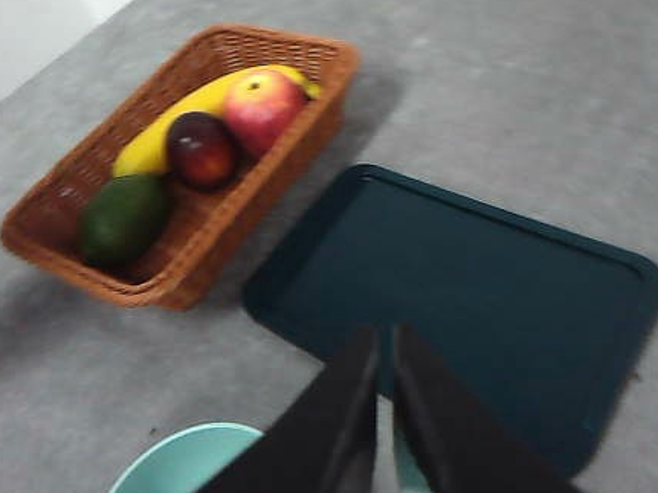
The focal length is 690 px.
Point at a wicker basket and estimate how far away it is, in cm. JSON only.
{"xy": [208, 226], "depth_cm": 50.0}
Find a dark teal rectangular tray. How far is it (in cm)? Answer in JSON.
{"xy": [541, 313], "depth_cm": 45.7}
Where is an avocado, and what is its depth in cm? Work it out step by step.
Position in the image: (127, 214)
Opposite edges: (125, 176), (125, 261)
Apparent size = 261 - 176 = 85 px
Real size ≈ 7.3 cm
Depth = focal length × real size / apparent size = 690 × 7.3 / 85 = 59.3 cm
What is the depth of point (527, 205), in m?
0.53
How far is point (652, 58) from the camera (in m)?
0.61
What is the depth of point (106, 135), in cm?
61.9
